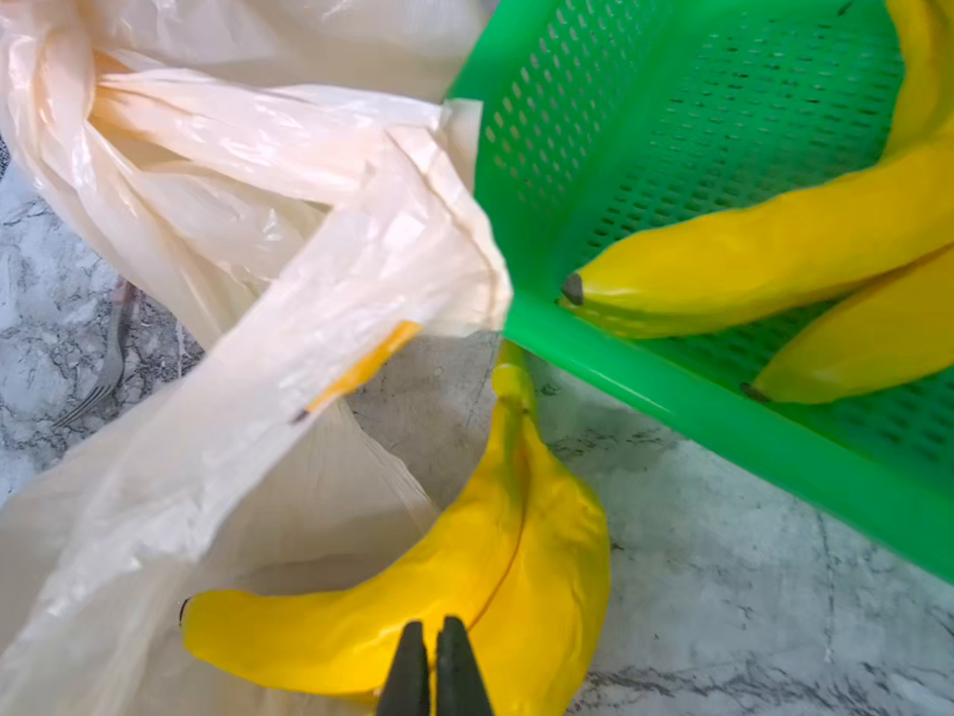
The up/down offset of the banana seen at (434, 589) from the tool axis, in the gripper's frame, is 2.4 inches down.
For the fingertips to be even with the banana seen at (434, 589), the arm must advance 2.6 inches.
